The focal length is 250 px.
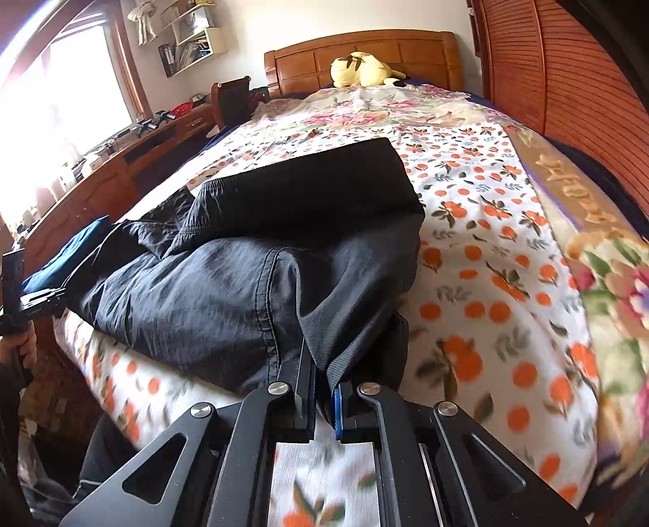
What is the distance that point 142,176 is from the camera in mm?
1173

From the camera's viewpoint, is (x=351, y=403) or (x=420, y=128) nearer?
(x=351, y=403)

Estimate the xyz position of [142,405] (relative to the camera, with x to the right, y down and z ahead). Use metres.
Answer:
(-0.181, 0.131, 0.179)

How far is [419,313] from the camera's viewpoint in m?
0.206

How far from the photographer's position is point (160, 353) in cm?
18.1

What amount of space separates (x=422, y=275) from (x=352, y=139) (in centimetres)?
53.0

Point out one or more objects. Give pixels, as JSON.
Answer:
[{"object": "black garment", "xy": [263, 259]}]

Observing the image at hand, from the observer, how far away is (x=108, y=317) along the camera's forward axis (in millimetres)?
213

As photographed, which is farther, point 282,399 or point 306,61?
point 306,61

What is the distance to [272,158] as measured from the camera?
635mm

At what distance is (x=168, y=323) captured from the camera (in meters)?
0.173

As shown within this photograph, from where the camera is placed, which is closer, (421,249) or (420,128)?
(421,249)

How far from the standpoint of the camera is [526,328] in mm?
154

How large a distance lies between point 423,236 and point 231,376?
0.257 metres

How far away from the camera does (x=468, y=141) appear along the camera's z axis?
48.0cm

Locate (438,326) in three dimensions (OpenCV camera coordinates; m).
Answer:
(0.096, 0.042, 0.191)

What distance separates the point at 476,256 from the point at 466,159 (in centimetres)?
30.0

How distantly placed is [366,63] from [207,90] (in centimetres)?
155.9
